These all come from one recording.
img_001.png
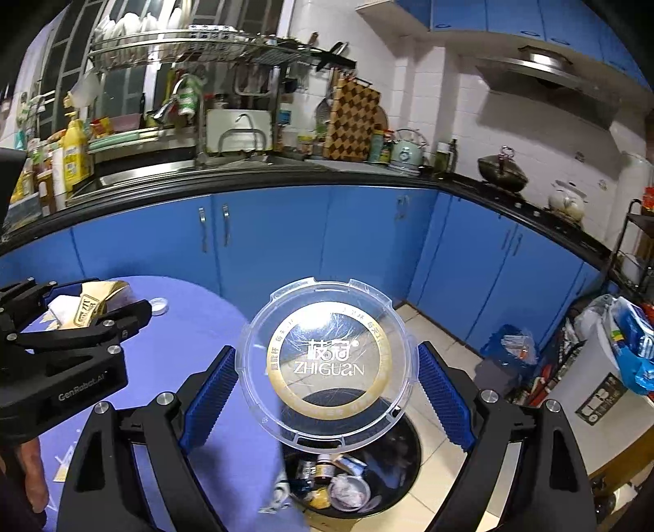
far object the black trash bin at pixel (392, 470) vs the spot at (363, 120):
The spot at (363, 120)
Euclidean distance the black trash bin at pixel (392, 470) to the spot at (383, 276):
89.1 centimetres
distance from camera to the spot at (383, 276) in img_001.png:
115.6 centimetres
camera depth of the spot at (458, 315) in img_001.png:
120.7 centimetres
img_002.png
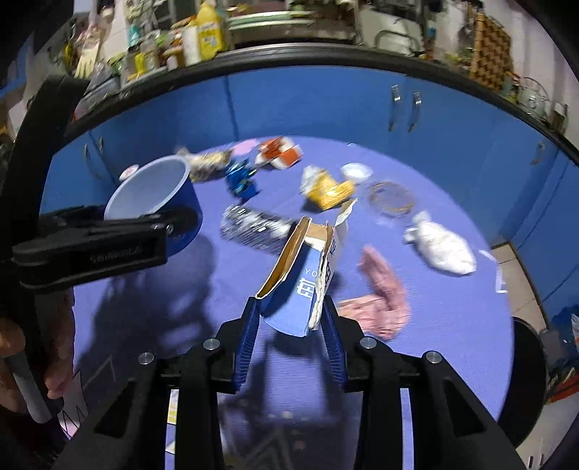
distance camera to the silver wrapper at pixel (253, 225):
20.5 centimetres
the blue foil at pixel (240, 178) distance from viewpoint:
25.2 centimetres
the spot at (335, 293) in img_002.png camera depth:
18.2 centimetres
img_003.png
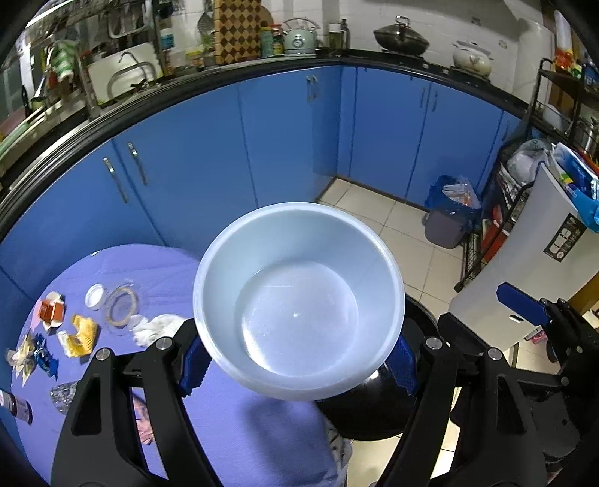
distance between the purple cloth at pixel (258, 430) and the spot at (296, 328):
13.4 centimetres
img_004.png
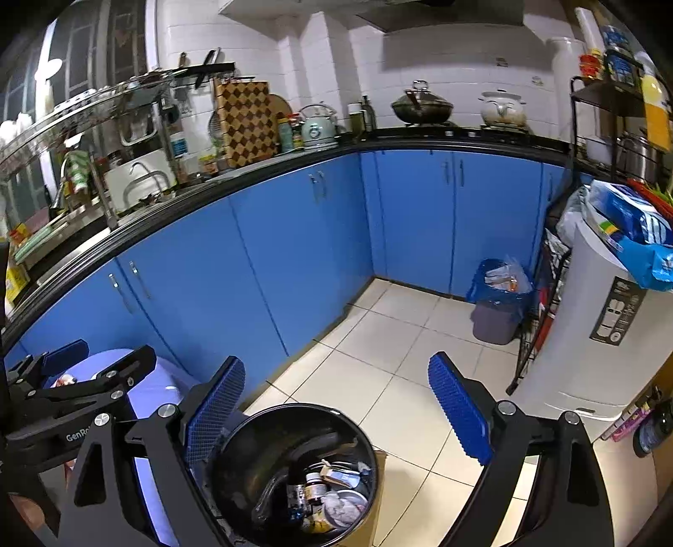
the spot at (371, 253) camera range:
139.2 centimetres
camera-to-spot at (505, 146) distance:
70.8 centimetres
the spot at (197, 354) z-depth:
68.1 centimetres
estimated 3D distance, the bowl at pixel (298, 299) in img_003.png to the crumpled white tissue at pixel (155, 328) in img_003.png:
17.5 centimetres
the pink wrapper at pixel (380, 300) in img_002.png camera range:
15.3 centimetres
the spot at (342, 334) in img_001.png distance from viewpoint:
11.3 centimetres
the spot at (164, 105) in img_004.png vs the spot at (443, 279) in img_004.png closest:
The spot at (164, 105) in img_004.png
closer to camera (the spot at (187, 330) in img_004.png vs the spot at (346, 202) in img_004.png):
The spot at (187, 330) in img_004.png
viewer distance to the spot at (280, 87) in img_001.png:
86.9 centimetres
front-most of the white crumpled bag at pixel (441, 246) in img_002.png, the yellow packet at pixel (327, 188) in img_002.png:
The white crumpled bag
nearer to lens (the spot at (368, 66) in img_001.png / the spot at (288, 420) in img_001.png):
The spot at (288, 420) in img_001.png
